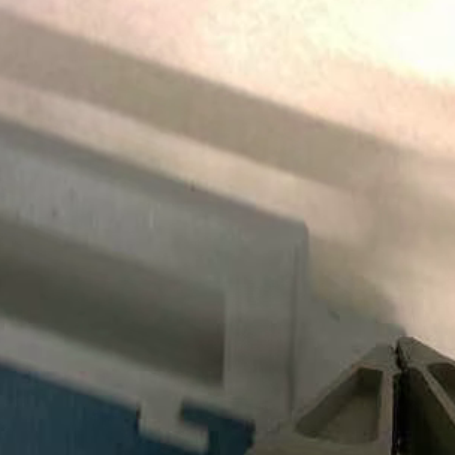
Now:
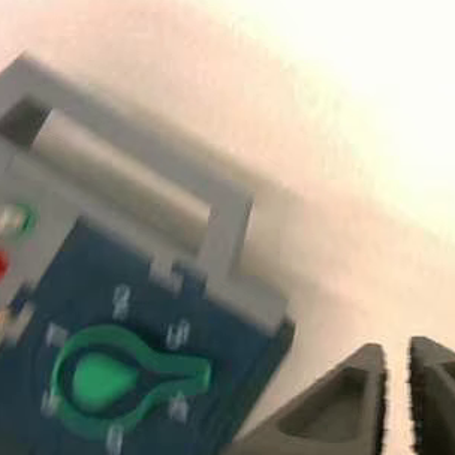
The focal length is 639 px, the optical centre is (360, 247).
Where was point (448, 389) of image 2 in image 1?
on the gripper
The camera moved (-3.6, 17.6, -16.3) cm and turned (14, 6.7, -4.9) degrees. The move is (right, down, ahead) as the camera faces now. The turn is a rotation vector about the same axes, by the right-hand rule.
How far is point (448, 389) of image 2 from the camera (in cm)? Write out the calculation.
In image 1: it moves with the camera, so can't triangulate
Depth by eye ≈ 10.5 cm
